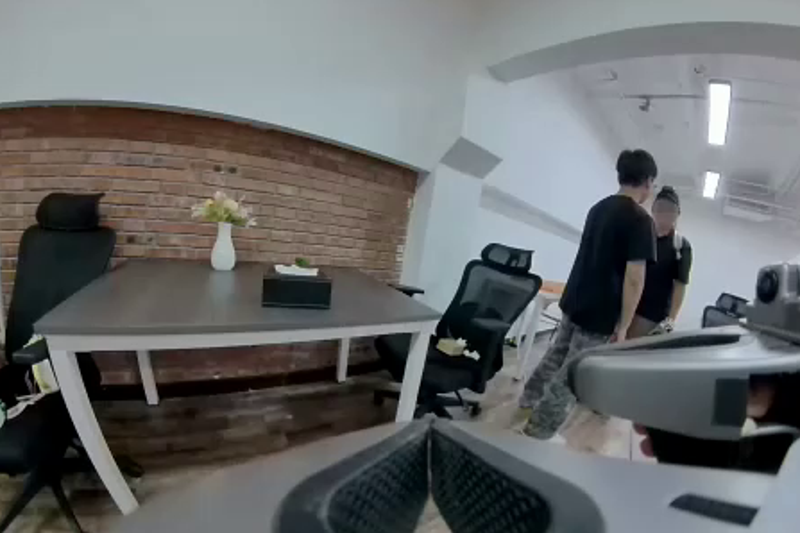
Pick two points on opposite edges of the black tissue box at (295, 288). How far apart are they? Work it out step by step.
Physical size ≈ 19.8 cm
Edges: (264, 285), (330, 292)
Size in pixels = √((330 - 264)² + (292 - 285)²) = 66 px
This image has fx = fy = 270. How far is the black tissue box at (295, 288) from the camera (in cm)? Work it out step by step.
Distance from the camera = focal length × physical size / size in pixels = 270 × 19.8 / 66 = 81.0 cm
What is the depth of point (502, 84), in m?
1.453
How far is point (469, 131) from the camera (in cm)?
141.0
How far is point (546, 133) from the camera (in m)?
2.230
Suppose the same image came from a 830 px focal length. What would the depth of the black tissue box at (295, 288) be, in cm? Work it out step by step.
Distance from the camera = focal length × physical size / size in pixels = 830 × 19.8 / 66 = 249.0 cm
